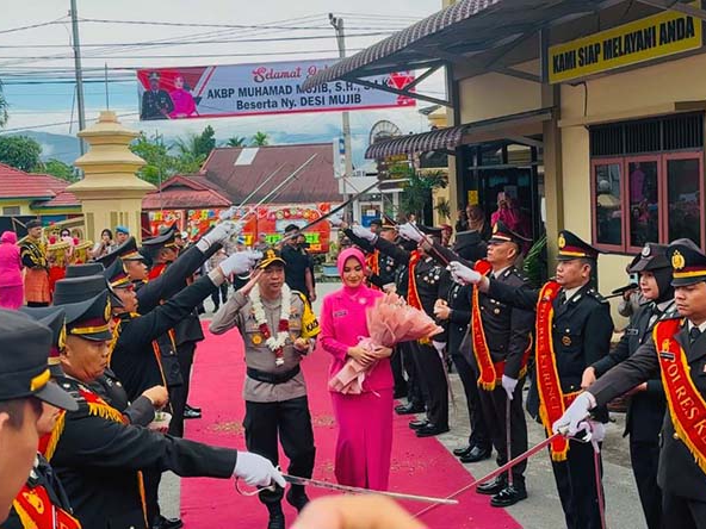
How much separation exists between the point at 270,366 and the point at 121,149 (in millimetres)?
13407

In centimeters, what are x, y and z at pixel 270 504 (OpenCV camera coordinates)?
(-56, 163, 697)

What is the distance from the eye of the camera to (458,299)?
29.1ft

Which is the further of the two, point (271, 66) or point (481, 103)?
point (271, 66)

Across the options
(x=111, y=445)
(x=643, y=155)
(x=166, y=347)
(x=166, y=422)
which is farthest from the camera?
(x=643, y=155)

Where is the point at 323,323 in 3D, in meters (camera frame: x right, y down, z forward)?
(-0.21, 0.43, 7.47)

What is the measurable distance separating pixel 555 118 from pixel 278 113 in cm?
1570

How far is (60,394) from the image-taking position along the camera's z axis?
202 centimetres

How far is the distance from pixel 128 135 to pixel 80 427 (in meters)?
16.8

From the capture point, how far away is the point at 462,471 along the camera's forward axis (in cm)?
836

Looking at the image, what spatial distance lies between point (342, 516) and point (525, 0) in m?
8.24

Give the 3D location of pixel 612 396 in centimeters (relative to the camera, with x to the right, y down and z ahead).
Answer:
(130, 66, 519)

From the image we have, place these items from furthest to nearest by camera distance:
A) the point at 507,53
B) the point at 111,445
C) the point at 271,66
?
1. the point at 271,66
2. the point at 507,53
3. the point at 111,445

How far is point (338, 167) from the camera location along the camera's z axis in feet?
85.4

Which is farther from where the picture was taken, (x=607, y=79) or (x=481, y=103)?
(x=481, y=103)

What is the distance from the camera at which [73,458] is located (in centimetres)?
358

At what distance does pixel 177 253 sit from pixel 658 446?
20.8 feet

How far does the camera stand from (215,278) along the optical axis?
5.70 metres

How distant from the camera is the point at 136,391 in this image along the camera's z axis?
6443 millimetres

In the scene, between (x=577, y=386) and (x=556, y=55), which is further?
(x=556, y=55)

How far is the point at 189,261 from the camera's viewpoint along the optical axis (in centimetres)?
589

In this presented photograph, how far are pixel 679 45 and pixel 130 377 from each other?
6197 mm

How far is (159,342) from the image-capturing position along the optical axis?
7.52 metres
